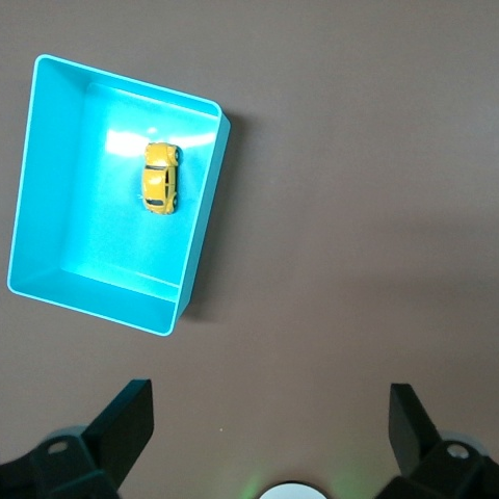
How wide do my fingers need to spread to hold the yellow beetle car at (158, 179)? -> 4.8 cm
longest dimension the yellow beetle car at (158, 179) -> 10.3 cm
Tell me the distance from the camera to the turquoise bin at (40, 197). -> 56.7 cm
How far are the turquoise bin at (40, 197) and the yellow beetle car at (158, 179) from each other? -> 16.8 cm
